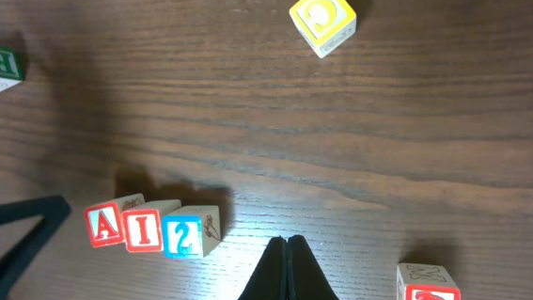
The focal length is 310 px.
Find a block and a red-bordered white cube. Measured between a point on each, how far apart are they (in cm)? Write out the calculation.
Block: pixel (321, 13), depth: about 18.0 cm
Red-bordered white cube: pixel (102, 213), depth: about 22.0 cm
Gap across the image: about 20.0 cm
Depth gap = 22.0 - 18.0 = 4.0 cm
Distance = sqrt(gap across the image^2 + depth gap^2) = sqrt(20.0^2 + 4.0^2) = 20.4 cm
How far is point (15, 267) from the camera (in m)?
0.192
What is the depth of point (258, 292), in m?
0.061
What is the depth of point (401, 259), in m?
0.206
